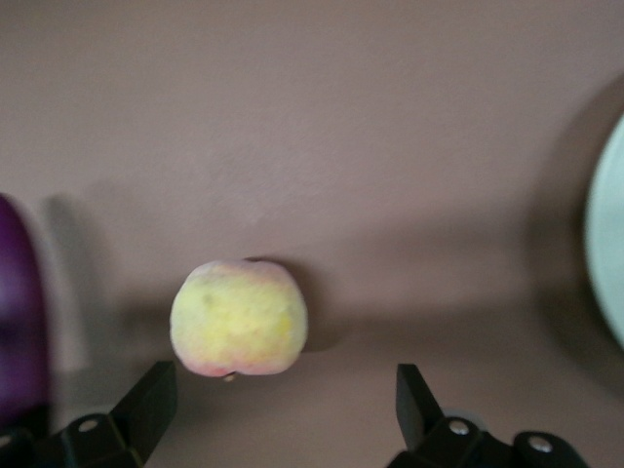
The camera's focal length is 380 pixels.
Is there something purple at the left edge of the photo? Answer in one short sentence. Yes, there is a shiny purple object at the left edge.
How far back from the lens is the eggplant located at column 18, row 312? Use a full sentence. The eggplant located at column 18, row 312 appears at a camera distance of 20.3 centimetres.
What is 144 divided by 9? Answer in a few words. It is 16.
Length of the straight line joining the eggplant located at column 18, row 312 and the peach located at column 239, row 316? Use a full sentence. From the eggplant located at column 18, row 312 to the peach located at column 239, row 316 it is 12.3 centimetres.
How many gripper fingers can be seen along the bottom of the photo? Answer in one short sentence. Two gripper fingers can be seen.
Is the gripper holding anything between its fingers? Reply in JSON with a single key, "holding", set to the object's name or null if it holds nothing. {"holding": null}
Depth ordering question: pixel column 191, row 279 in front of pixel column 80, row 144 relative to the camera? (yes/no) yes
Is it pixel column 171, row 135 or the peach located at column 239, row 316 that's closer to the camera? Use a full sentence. Checking pixel column 171, row 135 against the peach located at column 239, row 316, the one with less depth is the peach located at column 239, row 316.
